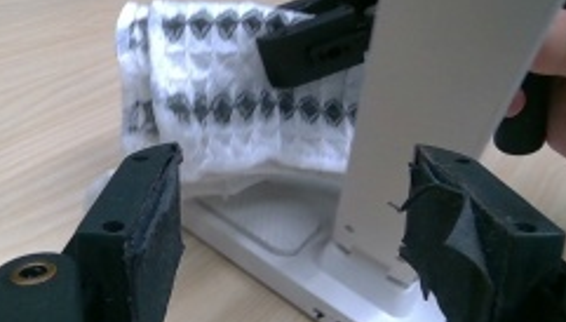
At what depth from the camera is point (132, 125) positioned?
21.8cm

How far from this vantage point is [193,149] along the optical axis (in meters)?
0.209

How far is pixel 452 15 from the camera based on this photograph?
0.439ft

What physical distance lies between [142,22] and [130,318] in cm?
16.5

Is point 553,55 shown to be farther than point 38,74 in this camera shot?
No

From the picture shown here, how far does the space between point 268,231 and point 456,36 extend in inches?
5.13

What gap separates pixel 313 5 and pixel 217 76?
0.050m

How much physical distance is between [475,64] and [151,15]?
13.2 centimetres

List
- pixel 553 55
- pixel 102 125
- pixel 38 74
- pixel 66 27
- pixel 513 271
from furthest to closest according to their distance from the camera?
pixel 66 27, pixel 38 74, pixel 102 125, pixel 553 55, pixel 513 271

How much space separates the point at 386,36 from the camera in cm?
14.7

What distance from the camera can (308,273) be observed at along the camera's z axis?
0.744 feet

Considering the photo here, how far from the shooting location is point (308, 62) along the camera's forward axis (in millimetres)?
203

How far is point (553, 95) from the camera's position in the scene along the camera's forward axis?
0.248 meters

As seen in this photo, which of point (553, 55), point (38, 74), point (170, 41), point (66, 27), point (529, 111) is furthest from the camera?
point (66, 27)

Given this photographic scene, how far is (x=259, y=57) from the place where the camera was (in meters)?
0.209

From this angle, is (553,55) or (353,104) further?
(353,104)

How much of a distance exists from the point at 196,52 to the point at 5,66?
0.672ft

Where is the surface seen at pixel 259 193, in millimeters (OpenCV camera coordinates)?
(-12, 16, 255)

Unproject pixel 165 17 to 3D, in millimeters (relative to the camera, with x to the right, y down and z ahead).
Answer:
(-49, -60, 209)

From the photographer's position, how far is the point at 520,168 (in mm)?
374

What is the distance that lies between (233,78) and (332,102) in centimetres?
4.2

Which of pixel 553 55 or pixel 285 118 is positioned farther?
pixel 285 118

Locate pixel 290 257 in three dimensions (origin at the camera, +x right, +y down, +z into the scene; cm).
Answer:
(0.3, 4.4, 23.2)
